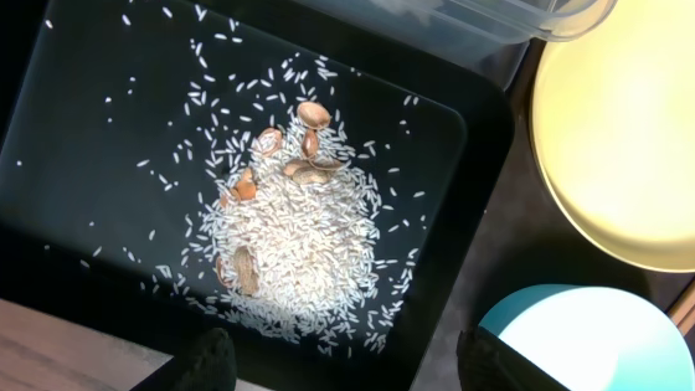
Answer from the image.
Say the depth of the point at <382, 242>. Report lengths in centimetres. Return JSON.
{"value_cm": 24.3}
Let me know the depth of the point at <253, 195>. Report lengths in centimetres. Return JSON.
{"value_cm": 23.0}
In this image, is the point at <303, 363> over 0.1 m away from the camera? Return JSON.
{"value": true}
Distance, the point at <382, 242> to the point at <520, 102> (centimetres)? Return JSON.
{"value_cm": 11.6}
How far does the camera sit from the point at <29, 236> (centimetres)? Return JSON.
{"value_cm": 23.1}
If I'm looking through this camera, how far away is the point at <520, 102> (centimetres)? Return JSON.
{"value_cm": 23.9}
